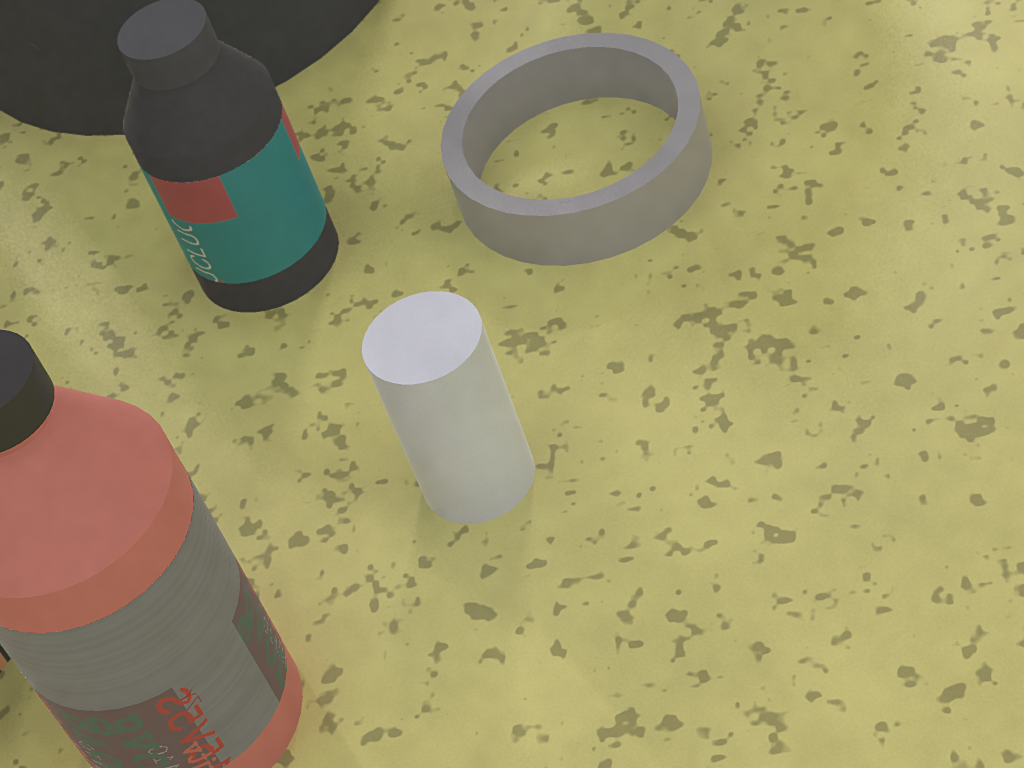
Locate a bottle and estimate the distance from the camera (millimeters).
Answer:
(223, 161), 695 millimeters

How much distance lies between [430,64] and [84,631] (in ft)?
1.087

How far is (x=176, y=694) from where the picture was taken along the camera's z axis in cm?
57.7

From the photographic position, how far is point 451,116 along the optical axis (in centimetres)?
75.2

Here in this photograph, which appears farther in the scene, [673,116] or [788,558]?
[673,116]

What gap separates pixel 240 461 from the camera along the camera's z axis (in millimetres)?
701

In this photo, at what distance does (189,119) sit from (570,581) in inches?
7.66

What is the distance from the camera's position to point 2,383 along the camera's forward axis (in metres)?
0.520

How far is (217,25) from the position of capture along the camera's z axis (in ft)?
2.613

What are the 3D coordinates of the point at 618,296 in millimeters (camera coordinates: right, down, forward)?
(35, -29, 709)

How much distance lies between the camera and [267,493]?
2.260 feet

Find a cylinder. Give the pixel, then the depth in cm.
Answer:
(449, 406), 62.0 cm

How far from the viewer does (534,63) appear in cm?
76.2

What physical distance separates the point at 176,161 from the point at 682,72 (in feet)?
0.578

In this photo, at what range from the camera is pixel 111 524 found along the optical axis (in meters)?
0.537

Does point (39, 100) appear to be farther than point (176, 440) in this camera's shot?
Yes

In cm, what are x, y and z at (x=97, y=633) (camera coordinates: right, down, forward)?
(-10.6, 6.4, 55.0)

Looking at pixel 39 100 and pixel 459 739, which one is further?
pixel 39 100

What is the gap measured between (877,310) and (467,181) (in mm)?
147
